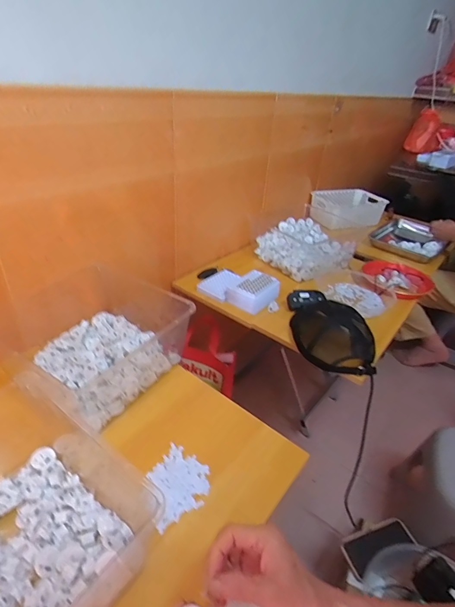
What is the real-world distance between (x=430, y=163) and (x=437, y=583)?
199.8 centimetres

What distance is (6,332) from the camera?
0.70 meters

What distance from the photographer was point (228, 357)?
113.4 centimetres

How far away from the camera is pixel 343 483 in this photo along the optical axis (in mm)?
1079

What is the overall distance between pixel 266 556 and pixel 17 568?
1.085ft

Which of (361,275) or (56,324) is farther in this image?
(361,275)

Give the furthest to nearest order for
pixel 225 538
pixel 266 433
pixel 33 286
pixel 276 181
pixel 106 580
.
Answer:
pixel 276 181 > pixel 33 286 > pixel 266 433 > pixel 106 580 > pixel 225 538

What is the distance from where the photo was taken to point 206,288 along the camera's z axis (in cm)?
99.6

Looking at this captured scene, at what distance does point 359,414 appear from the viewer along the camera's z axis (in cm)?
130.1

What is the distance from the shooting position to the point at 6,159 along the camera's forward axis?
1.942ft

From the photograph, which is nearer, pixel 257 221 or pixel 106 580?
pixel 106 580

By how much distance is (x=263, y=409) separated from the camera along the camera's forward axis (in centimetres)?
127.3

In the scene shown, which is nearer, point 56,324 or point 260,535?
point 260,535

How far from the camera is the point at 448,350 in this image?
149.3cm

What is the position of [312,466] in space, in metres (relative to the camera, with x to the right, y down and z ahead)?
(0.273, 0.520, 1.099)

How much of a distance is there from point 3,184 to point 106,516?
22.25 inches

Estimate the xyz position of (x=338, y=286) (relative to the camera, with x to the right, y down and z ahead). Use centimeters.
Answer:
(35.4, -5.6, 109.4)

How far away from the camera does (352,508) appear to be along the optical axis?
995mm

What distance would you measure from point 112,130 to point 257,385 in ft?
3.03

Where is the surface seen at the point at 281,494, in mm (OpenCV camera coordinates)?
(90, 322, 578)

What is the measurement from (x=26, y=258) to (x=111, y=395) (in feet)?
1.08

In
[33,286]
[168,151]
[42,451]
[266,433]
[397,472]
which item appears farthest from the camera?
[397,472]

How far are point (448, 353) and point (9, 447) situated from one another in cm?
163.7
